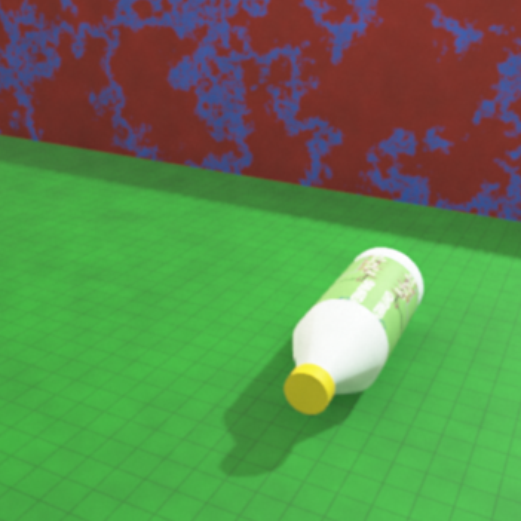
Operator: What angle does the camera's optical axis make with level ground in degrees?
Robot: 23 degrees.
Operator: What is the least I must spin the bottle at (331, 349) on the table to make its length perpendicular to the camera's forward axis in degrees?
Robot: 65 degrees.
